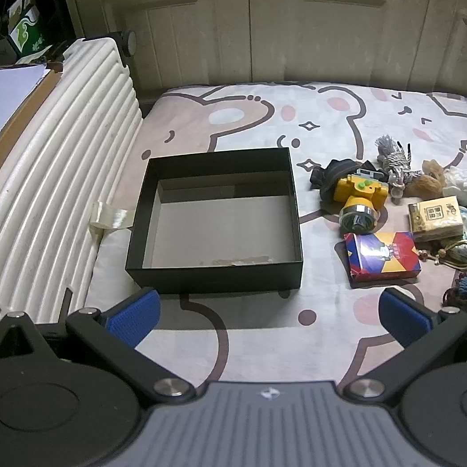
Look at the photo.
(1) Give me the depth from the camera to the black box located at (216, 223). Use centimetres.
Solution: 43.9
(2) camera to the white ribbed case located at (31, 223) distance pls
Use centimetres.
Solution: 29.2
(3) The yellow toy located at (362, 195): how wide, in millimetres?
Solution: 68
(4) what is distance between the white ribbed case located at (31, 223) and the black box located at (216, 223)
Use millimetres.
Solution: 239
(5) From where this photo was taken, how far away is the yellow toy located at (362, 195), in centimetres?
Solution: 42.0
